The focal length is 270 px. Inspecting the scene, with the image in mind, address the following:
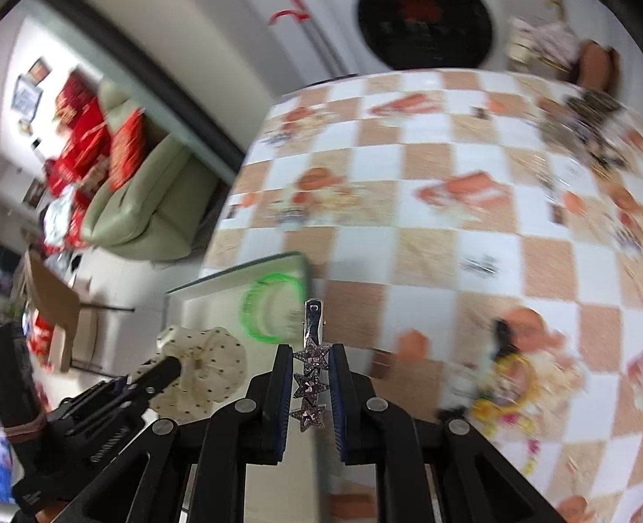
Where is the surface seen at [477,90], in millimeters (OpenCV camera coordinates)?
(241, -269, 307)

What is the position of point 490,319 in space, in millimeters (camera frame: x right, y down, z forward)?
(150, 48, 203)

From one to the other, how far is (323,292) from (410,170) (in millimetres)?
178

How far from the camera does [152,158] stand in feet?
2.766

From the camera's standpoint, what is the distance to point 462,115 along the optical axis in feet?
0.990

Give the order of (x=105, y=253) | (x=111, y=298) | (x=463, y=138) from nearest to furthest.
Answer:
(x=463, y=138) → (x=111, y=298) → (x=105, y=253)

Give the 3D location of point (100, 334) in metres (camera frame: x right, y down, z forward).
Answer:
(-1.676, 0.517, 1.508)

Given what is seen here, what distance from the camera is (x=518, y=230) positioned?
22.1 centimetres

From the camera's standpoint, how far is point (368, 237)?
0.287m

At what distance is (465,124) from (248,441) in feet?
1.294

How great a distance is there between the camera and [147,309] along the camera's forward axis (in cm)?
131.7

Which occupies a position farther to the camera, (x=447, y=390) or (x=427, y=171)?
(x=427, y=171)

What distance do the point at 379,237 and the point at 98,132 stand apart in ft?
7.399

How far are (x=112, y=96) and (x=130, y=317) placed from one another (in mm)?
1413

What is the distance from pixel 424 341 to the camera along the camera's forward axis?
221mm

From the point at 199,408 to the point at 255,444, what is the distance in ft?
0.526

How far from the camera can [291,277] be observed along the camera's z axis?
0.959 ft

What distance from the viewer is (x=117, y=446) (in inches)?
3.61

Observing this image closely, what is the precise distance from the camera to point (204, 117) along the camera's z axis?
86.0 centimetres

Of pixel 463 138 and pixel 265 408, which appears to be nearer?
pixel 265 408

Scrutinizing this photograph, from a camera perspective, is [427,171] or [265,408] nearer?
[265,408]

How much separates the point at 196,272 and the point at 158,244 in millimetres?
296

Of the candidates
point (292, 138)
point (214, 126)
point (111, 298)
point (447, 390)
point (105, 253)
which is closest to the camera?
point (447, 390)
